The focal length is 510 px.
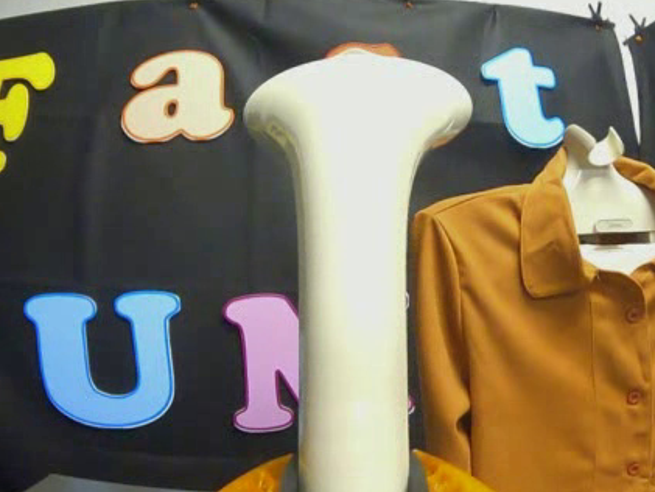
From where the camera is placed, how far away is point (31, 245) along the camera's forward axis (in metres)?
0.912

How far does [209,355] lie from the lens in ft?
3.110

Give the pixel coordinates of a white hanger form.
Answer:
[607,192]

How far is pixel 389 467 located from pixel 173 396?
913 millimetres

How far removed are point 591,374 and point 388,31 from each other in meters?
0.975

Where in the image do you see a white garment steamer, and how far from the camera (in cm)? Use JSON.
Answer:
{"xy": [352, 309], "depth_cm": 13.3}

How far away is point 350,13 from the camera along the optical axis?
3.565 ft

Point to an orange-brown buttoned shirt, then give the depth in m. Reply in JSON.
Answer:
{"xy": [595, 371], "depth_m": 0.441}

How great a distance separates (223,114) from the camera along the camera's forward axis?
101.4cm

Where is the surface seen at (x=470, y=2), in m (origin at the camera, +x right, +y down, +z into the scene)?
(0.362, -0.722, 1.138)

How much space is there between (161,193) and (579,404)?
2.771 feet

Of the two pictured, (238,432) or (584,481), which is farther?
(238,432)

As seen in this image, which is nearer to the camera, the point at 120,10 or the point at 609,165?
the point at 609,165

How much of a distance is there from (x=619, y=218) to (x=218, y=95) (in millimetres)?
832

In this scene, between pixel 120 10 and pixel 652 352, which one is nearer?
pixel 652 352

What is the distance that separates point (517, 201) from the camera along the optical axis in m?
0.487

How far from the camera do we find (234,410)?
93.9 centimetres

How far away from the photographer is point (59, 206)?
930 mm

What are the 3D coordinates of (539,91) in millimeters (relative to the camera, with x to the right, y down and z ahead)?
(514, -434, 1116)

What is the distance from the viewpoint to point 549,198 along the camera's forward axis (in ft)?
1.543
